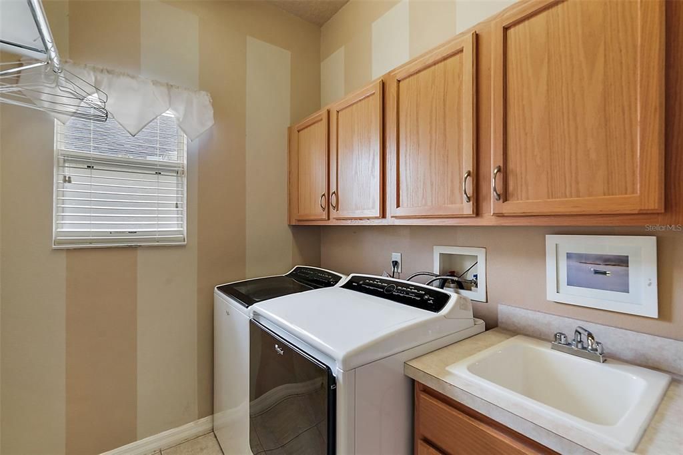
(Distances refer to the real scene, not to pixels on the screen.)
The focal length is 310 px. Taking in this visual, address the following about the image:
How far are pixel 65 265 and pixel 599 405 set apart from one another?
7.98 ft

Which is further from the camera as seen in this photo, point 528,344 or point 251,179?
point 251,179

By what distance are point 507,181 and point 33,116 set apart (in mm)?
2225

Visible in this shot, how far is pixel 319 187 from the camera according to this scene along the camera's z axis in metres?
2.02

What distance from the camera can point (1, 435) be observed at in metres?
1.50

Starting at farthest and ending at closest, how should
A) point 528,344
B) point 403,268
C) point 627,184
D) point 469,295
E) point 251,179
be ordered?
point 251,179 > point 403,268 > point 469,295 > point 528,344 > point 627,184

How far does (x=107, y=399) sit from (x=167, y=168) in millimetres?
1376

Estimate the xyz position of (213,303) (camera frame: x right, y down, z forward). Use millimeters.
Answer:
(-860, 512, 2062)

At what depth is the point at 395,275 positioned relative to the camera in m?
1.91

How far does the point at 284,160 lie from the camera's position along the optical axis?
7.73 feet

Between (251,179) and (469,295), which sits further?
(251,179)

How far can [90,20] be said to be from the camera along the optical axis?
1.67 meters

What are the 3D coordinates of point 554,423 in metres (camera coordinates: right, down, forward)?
(0.52, 0.48, 0.75)

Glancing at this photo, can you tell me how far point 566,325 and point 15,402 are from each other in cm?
257

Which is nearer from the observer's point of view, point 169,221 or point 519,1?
point 519,1

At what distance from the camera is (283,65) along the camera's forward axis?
2.35 metres

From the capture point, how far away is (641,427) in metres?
0.73

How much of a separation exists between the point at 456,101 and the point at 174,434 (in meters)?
2.44

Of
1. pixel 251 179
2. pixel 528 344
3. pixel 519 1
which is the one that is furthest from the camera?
pixel 251 179

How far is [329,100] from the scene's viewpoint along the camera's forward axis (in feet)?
8.14

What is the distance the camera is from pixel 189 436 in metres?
1.97

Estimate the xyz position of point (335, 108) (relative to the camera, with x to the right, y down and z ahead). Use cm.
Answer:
(-3, -72, 185)

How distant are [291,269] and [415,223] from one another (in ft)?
4.21
